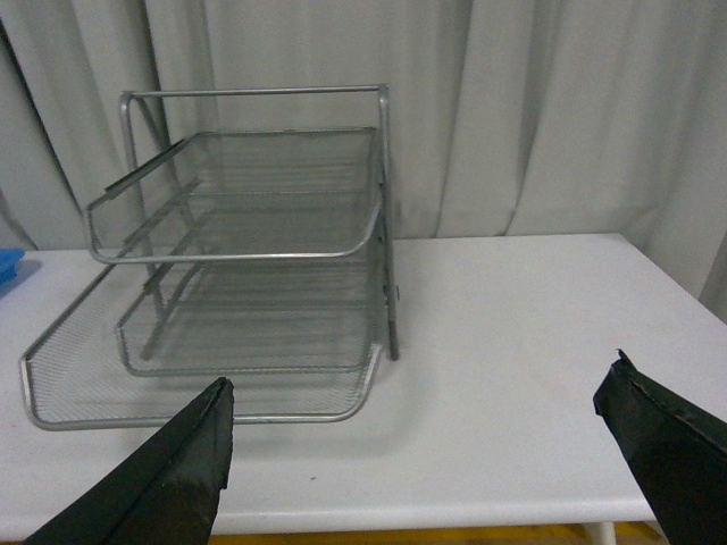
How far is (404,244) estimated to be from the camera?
72.1 cm

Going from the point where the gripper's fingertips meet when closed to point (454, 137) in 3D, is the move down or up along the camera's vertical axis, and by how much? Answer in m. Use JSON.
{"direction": "up", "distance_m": 0.217}

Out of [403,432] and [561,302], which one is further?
[561,302]

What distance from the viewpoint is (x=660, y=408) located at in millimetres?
81

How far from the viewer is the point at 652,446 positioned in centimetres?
8.4

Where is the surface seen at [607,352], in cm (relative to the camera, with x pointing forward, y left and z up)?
(49.6, -26.8, -8.2)

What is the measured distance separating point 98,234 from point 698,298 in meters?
0.79

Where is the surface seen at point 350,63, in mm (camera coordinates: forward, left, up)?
(583, 17, 279)

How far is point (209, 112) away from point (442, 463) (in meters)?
0.53

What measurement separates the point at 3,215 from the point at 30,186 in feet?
0.25

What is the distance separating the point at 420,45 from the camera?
56.9cm

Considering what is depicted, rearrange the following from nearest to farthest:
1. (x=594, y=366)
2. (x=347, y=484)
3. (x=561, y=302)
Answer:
(x=347, y=484) → (x=594, y=366) → (x=561, y=302)

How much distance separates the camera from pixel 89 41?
57.1 centimetres

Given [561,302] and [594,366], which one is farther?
[561,302]

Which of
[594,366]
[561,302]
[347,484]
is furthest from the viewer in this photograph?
[561,302]

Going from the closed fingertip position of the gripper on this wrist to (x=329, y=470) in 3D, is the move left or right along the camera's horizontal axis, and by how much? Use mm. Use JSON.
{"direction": "left", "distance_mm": 36}

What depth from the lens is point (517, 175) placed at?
0.66 meters

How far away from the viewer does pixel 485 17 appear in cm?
54.7

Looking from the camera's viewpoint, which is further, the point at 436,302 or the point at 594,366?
the point at 436,302

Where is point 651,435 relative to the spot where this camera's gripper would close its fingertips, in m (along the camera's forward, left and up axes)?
(-0.016, -0.046, -0.007)

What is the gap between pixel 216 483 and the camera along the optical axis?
0.290 ft

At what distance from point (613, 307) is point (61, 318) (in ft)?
1.96

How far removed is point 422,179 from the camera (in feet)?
2.19

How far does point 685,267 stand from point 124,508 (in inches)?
31.56

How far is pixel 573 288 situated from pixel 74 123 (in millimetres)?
725

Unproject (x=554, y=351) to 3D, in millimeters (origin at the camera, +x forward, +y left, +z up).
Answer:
(499, -211, -81)

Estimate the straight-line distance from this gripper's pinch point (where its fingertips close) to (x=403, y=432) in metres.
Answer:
0.33
